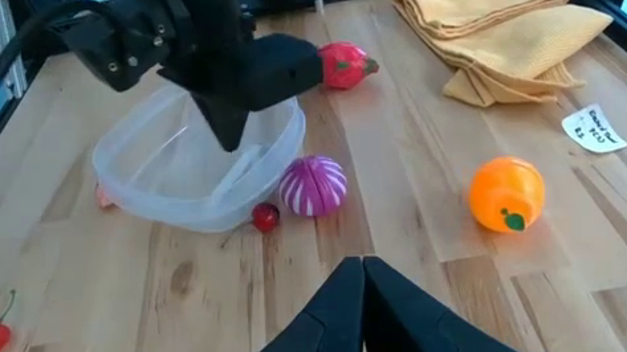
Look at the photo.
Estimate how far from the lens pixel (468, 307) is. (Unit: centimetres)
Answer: About 28.8 cm.
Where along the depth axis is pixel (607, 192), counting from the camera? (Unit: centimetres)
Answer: About 34.1 cm.
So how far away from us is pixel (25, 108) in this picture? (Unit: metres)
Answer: About 0.550 m.
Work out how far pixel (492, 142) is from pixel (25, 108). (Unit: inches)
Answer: About 21.6 in.
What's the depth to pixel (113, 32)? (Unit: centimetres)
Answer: About 23.7 cm.
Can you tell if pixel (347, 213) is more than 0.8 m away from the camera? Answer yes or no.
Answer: No.
